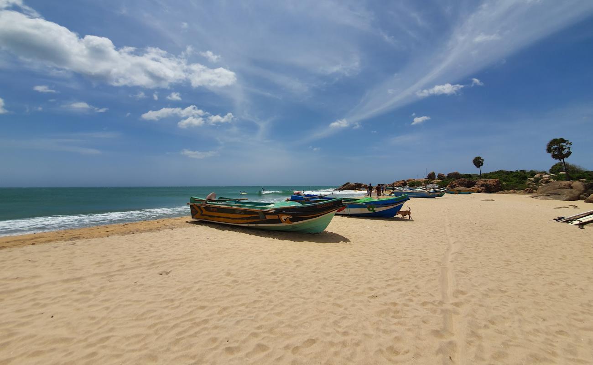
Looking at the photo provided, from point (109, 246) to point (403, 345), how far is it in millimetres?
8799

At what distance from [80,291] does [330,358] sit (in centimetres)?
494

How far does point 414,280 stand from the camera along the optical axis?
5.40 m

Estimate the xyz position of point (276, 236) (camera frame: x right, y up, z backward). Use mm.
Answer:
(-796, -2151, -9602)

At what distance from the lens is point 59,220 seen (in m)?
15.7

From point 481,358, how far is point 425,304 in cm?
125

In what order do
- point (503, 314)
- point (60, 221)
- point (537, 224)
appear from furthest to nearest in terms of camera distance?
point (60, 221) > point (537, 224) > point (503, 314)

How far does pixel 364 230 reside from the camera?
431 inches

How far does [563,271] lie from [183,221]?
49.5 ft

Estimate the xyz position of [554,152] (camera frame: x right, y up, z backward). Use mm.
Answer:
(49102, 5764, -45469)

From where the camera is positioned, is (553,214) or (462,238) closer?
(462,238)

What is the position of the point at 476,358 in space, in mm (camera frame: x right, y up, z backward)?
(2328, -2281, -3096)

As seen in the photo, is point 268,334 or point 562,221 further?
point 562,221

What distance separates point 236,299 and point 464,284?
4831 mm

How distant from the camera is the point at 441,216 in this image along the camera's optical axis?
50.5 feet

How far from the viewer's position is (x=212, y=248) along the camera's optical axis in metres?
7.63

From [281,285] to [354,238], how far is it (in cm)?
513

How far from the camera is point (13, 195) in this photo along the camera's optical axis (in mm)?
52125

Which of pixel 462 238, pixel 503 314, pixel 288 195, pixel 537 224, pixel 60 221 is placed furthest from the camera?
pixel 288 195

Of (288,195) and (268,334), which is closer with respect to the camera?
(268,334)

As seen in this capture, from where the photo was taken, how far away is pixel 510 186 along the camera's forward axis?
42906 mm

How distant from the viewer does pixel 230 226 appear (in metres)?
11.5

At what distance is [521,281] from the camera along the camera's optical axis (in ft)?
17.7
